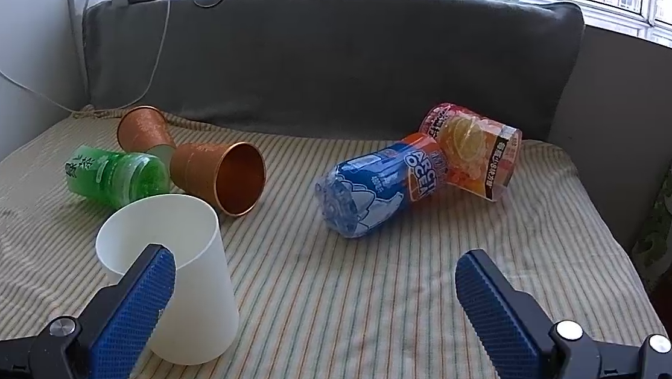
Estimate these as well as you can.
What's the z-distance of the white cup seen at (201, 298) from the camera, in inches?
7.5 in
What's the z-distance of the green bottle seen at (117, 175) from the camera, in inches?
12.9 in
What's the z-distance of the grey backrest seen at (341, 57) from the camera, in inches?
20.5 in
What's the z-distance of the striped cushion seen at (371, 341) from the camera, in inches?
9.0 in
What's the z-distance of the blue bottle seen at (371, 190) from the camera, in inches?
12.0 in
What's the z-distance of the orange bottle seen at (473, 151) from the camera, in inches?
13.3 in
